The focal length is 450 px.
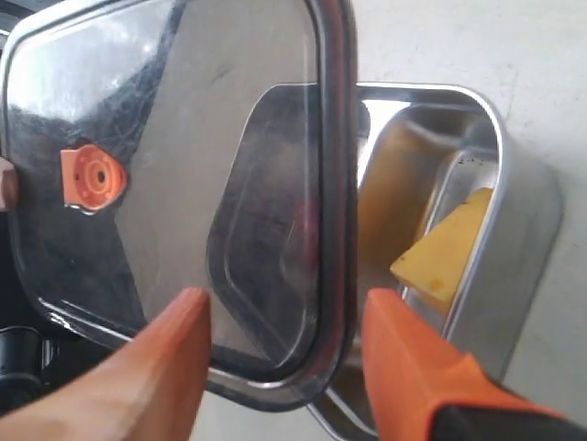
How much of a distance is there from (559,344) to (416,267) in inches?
2.55

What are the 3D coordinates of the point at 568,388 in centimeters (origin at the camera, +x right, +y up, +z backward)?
(11.2, -7.5, -18.4)

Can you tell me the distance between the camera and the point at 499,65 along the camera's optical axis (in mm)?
246

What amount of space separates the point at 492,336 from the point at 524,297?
27mm

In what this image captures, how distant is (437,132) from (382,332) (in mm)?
172

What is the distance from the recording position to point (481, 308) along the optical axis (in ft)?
0.587

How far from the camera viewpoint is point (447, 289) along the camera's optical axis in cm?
19.4

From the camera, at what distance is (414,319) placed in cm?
9.9

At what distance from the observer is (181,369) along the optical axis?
0.297 feet

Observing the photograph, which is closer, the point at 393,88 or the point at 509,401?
the point at 509,401

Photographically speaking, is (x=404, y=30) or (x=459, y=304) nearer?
(x=459, y=304)

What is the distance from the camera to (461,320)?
0.171 m

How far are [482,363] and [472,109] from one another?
11.1cm

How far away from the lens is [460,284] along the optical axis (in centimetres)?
17.0

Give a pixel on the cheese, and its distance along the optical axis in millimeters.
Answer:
[450,253], 207 millimeters

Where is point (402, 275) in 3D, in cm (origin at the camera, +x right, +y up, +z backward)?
(5.3, -3.6, -21.9)

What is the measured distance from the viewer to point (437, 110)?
228mm

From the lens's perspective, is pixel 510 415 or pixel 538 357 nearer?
pixel 510 415
